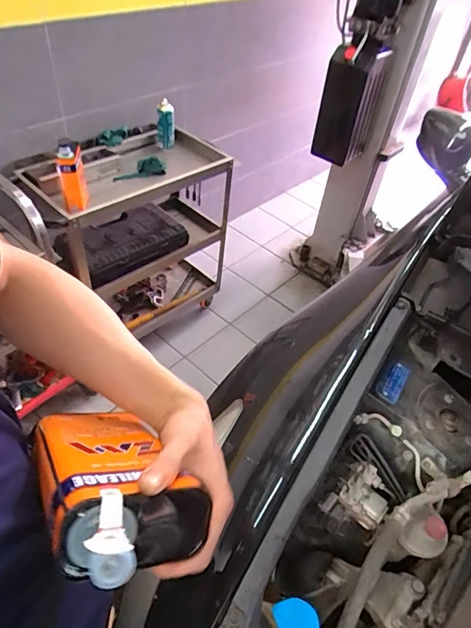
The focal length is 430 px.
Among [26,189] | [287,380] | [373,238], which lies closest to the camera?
[287,380]

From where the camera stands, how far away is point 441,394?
2.880 feet

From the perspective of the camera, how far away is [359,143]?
6.119 ft

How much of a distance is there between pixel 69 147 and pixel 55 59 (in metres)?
0.431

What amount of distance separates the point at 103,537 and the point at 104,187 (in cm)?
146.0

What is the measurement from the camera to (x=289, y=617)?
0.637 meters

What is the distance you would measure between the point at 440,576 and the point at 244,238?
218.7 cm

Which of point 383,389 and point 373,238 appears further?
point 373,238

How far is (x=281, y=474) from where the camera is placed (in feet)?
2.273

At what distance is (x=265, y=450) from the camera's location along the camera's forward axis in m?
0.720

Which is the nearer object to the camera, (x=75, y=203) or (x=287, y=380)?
(x=287, y=380)

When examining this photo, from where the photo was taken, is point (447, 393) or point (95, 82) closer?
point (447, 393)

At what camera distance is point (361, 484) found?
0.759 m

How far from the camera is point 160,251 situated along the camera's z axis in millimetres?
1687

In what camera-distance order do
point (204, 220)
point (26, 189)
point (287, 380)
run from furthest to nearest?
1. point (204, 220)
2. point (26, 189)
3. point (287, 380)

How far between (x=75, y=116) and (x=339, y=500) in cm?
158.6

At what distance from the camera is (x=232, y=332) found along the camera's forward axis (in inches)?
84.97

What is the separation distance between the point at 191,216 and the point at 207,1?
33.56 inches

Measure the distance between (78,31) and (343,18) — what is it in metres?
0.960

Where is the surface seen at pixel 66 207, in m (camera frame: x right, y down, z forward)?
(-0.535, -0.336, 1.358)

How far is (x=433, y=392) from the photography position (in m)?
0.877

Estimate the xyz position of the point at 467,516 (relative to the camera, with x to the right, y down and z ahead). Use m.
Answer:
(0.472, 0.412, 0.871)

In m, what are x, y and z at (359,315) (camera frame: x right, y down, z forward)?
(0.275, 0.003, 0.949)
